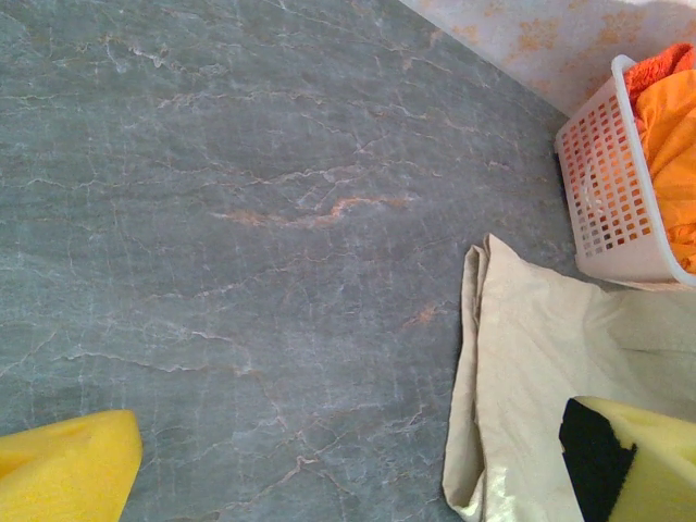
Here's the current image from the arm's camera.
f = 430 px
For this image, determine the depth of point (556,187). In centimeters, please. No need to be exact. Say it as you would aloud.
Fifty-two centimetres.
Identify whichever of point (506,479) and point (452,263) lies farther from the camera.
Point (452,263).
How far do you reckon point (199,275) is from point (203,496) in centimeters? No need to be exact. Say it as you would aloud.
Thirteen centimetres.
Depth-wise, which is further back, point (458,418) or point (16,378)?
Point (458,418).
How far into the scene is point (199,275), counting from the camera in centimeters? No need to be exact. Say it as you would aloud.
Twenty-seven centimetres.
